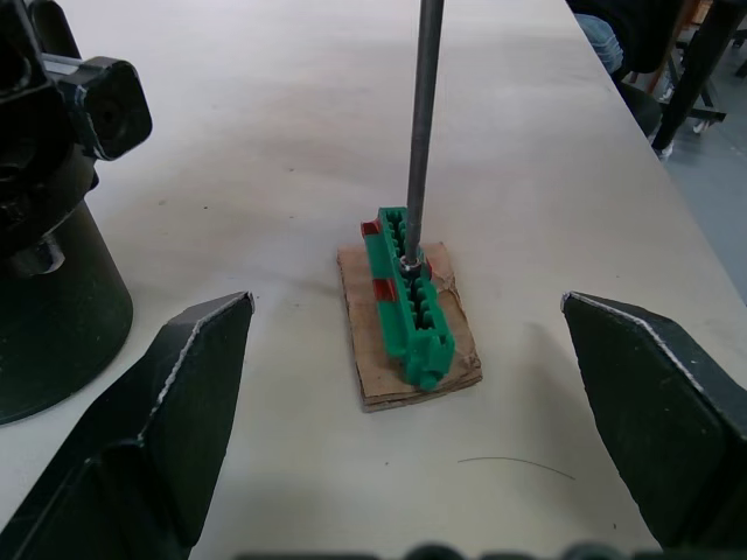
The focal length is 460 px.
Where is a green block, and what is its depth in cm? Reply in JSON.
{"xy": [418, 338], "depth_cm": 9.3}
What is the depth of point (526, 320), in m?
0.12
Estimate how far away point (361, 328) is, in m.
0.11
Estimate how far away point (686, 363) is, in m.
0.07
